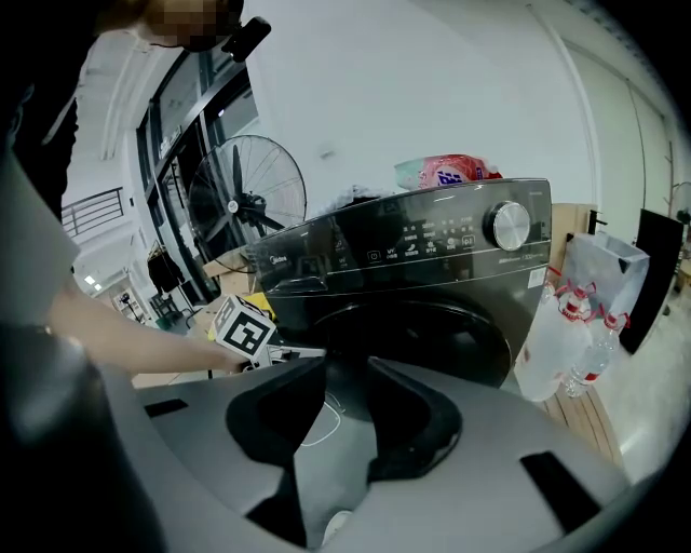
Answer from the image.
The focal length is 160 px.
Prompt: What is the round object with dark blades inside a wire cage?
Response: It is an electric fan.

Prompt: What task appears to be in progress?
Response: A person appears to be using a hand-held gripper at a front-loading washing machine.

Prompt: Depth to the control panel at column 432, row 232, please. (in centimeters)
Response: 19.5 centimeters

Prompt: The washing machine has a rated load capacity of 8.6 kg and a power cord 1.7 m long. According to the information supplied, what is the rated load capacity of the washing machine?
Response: 8.6 kg

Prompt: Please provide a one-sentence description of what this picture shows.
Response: A wide-angle view from a gripper shows its dark jaws in front of a dark front-loading appliance, with a fan, a person's arm and plastic bottles nearby.

